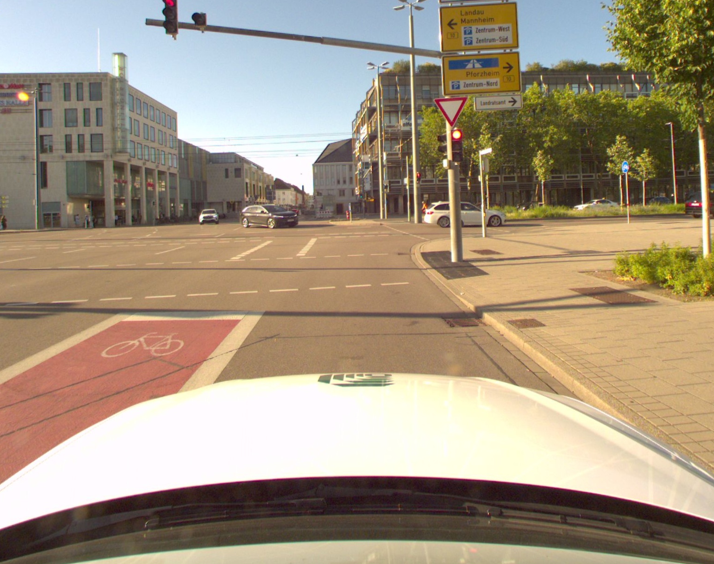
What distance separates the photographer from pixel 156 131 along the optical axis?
2929 inches

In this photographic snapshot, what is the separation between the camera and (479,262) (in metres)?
10.8

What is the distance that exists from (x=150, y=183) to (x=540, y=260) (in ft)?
245

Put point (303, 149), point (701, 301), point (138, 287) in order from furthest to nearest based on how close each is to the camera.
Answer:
1. point (303, 149)
2. point (138, 287)
3. point (701, 301)

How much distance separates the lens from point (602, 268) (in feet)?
29.5

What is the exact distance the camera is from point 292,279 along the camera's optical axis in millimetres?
9349

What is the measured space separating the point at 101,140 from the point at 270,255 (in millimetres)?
58443

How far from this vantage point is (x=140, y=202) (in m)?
69.9

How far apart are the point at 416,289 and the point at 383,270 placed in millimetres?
2255

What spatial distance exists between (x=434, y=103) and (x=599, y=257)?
527cm

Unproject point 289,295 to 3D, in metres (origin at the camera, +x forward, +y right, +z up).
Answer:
(7.78, -1.16, -0.20)

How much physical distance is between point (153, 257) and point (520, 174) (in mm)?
67392

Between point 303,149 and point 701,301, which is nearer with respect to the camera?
point 701,301

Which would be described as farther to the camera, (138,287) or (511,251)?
(511,251)

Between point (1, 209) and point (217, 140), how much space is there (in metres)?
45.6

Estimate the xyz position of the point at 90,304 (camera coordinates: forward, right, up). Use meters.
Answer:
(7.25, -4.24, -0.32)

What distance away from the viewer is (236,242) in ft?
63.2

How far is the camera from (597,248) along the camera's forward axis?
12578 millimetres

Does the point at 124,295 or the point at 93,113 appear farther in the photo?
the point at 93,113

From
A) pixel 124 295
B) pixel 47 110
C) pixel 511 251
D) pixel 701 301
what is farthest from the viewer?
pixel 47 110

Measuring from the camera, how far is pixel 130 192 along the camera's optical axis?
65.4 metres

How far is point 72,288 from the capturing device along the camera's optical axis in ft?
28.1

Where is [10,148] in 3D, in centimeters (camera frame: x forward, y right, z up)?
(5756, -4654, 1752)
